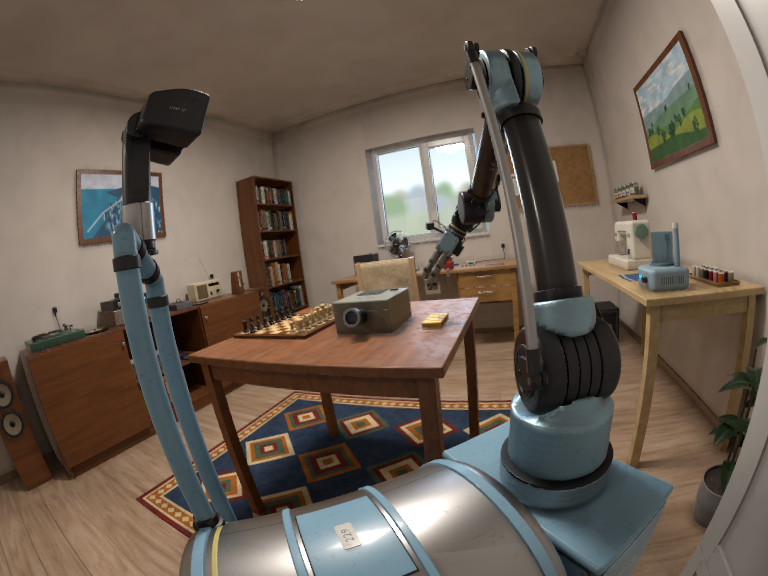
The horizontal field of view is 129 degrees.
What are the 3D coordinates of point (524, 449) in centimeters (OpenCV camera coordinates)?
(20.9, 24.0, 43.7)

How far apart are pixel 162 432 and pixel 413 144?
359.4 centimetres

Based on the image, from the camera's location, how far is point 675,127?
1.205 m

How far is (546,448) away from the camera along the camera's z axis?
404 millimetres

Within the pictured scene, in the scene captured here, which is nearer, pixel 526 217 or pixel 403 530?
pixel 403 530

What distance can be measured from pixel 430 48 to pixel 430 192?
148.8 cm

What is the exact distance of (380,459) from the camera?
1.530 meters

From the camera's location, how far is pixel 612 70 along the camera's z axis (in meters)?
1.860

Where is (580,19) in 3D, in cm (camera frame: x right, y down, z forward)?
(154.9, -211.7, 176.4)

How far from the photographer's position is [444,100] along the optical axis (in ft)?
10.211

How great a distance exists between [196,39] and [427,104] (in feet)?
7.658

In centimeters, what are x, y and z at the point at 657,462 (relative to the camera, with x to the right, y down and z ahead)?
(118.5, 75.6, 99.6)

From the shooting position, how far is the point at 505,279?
263.1 centimetres

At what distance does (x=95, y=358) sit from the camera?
150.6 centimetres

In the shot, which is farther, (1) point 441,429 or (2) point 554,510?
(1) point 441,429

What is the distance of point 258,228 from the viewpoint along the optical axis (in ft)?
10.927

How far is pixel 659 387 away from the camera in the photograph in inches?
61.18

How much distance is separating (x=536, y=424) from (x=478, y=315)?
305.8cm

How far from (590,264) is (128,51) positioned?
3.502 metres

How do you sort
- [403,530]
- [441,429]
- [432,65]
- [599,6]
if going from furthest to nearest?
1. [432,65]
2. [599,6]
3. [441,429]
4. [403,530]

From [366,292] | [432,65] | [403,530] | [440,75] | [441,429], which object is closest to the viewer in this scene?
[403,530]

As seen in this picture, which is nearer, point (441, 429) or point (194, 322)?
point (441, 429)

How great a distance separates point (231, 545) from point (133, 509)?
57.97 inches
